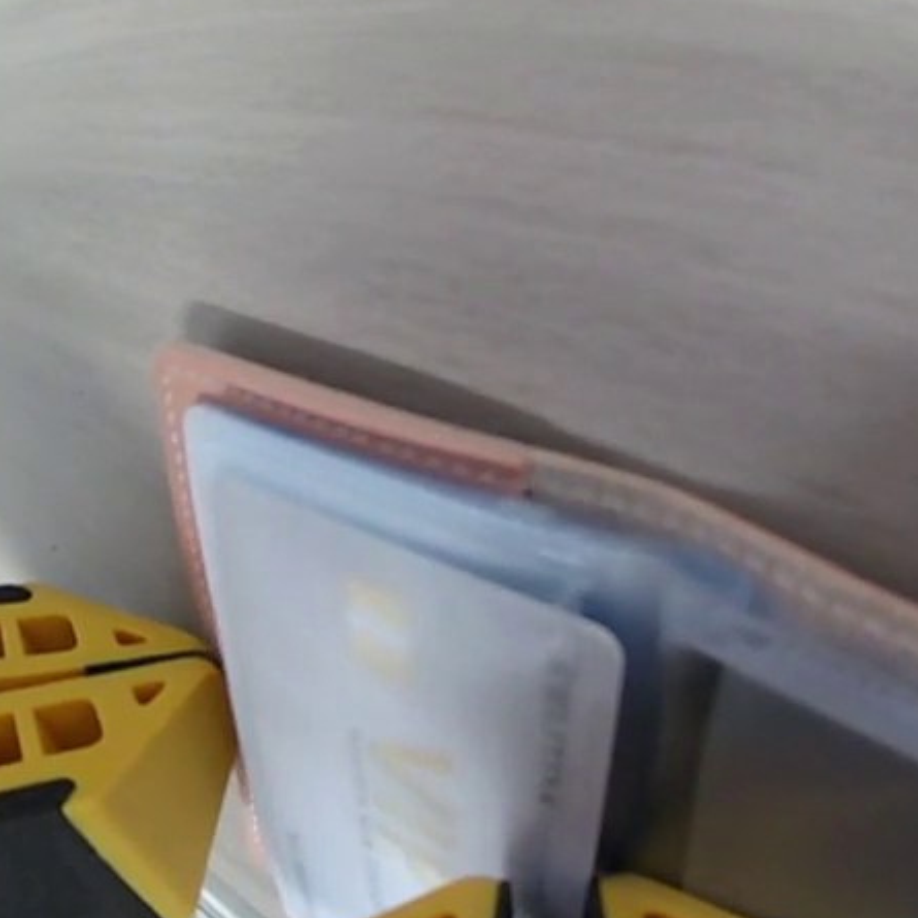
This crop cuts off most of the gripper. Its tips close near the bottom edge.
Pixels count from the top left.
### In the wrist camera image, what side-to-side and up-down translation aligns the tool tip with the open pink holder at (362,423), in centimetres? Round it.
2cm left, 5cm up

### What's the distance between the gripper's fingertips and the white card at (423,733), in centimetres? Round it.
around 3cm

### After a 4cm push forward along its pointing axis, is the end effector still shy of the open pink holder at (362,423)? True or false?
false

